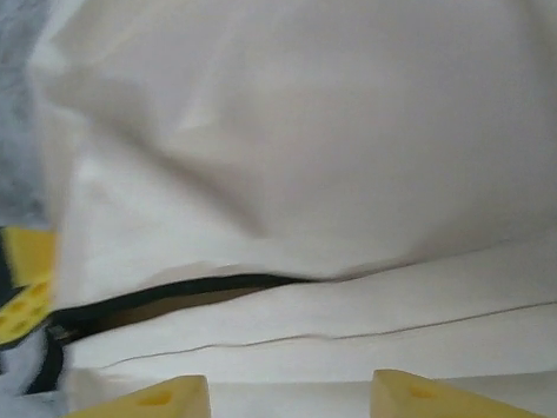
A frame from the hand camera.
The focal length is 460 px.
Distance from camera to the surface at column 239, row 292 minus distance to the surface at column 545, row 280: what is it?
roughly 1.7 inches
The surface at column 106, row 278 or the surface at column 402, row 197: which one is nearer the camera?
the surface at column 402, row 197
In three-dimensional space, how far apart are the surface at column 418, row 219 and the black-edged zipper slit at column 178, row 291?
roughly 3.6 inches
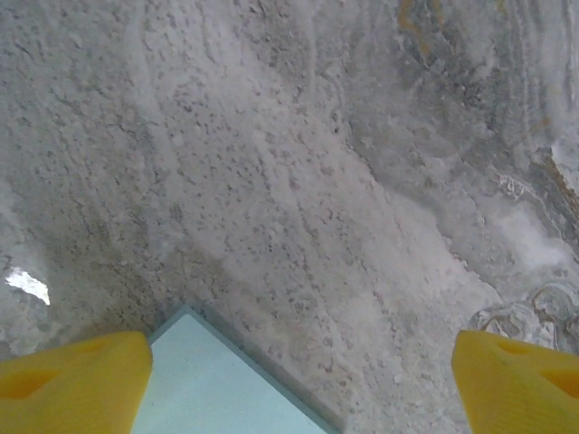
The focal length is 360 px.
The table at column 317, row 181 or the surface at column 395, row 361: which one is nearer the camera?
the table at column 317, row 181
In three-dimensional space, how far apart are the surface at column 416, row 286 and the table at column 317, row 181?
roughly 2.0 inches
